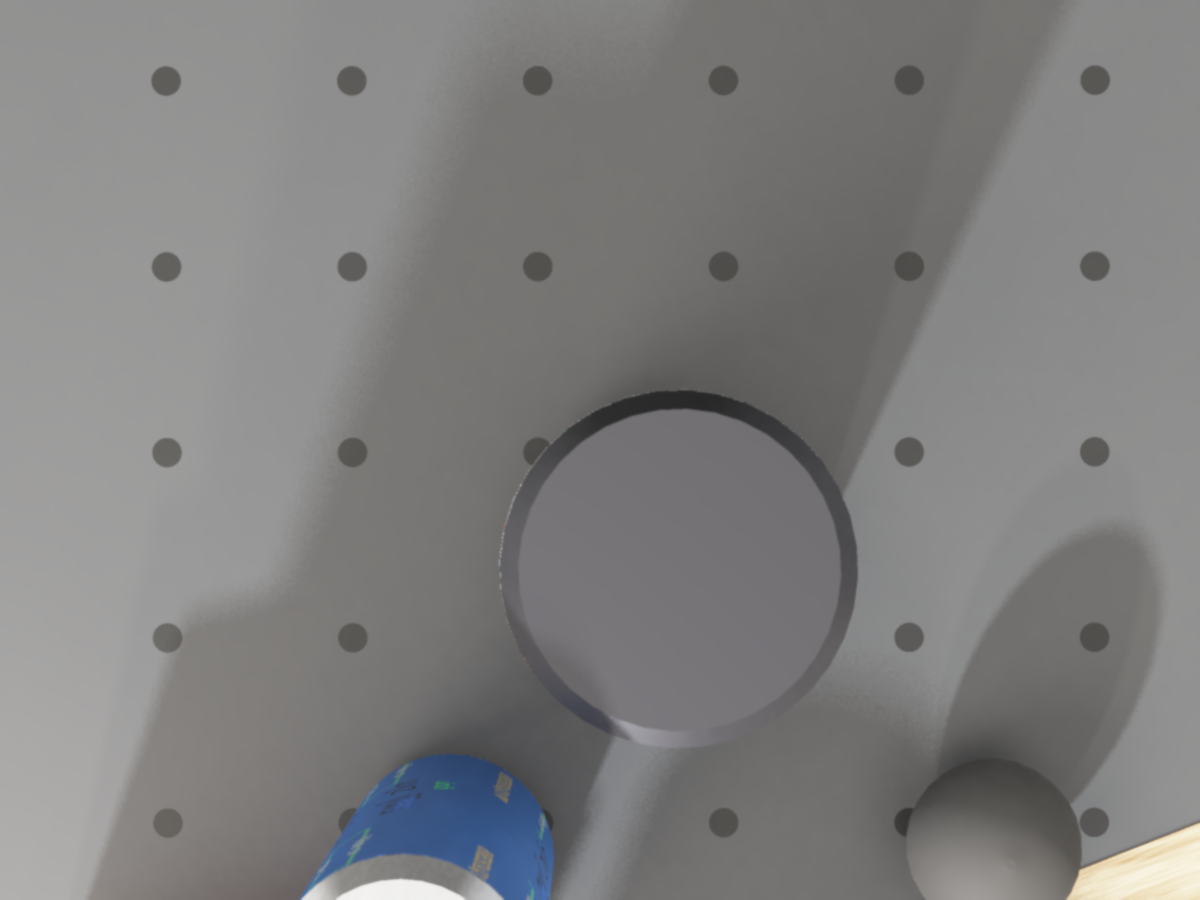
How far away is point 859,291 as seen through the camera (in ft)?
1.734

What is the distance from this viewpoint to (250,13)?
528 mm

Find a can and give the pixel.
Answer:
(678, 568)

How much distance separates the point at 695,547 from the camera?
1.375 ft

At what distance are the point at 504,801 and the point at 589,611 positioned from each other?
8.6cm

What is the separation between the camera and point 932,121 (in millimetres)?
528

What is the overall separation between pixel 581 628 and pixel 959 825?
12.7 cm

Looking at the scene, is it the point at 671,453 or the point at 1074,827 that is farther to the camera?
the point at 1074,827

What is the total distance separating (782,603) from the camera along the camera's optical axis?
41.9 centimetres

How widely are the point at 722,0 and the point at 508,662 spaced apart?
0.179 m

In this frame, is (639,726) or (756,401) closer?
(639,726)

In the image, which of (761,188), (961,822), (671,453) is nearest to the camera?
(671,453)

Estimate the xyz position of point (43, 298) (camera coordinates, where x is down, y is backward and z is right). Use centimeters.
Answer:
(-3.9, -52.9, -14.3)

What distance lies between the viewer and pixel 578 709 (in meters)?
0.422

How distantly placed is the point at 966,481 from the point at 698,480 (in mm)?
133

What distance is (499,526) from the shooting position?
1.736 ft

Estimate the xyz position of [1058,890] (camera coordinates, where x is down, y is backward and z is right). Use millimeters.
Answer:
(106, -492, 110)

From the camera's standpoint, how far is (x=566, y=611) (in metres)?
0.419
